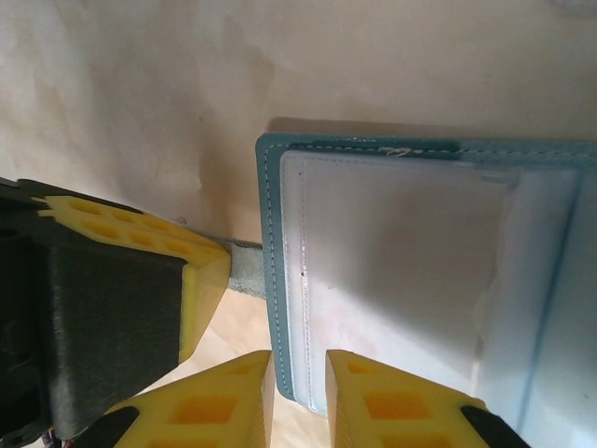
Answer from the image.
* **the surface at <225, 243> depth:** 14.3 centimeters.
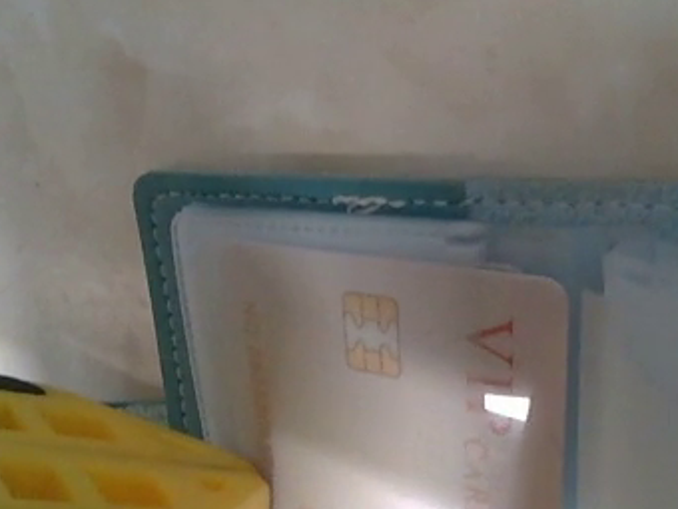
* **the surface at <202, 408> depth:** 12.8 centimeters.
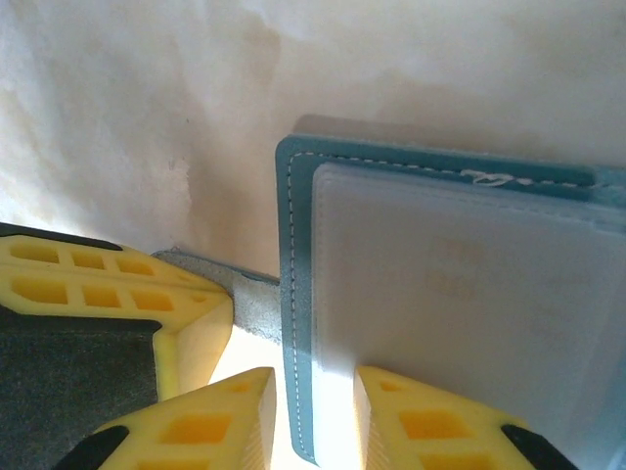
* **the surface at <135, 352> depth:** 7.9 centimeters.
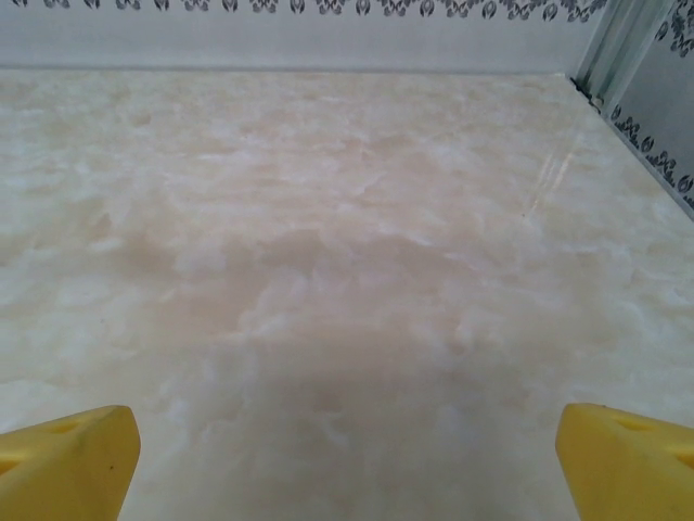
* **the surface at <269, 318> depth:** 21.1 centimeters.
